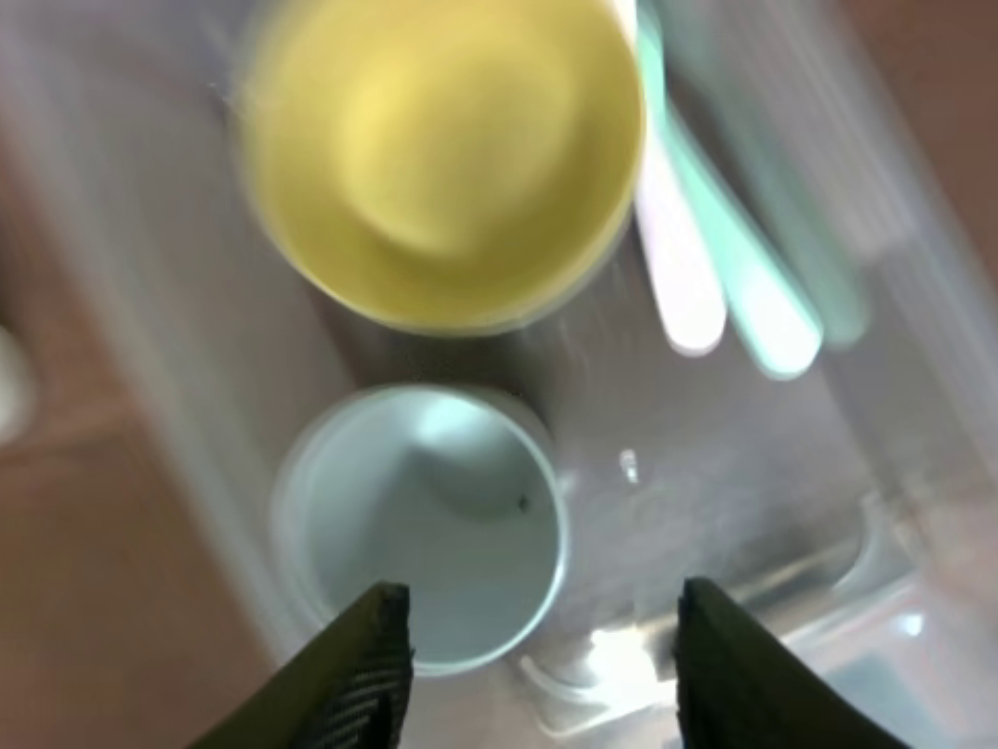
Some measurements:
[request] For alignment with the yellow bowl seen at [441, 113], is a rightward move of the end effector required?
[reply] Nope.
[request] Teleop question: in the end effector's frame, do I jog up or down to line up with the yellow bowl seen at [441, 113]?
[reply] Go up.
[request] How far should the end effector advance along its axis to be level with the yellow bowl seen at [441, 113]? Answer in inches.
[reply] I'd say 7.3 in.
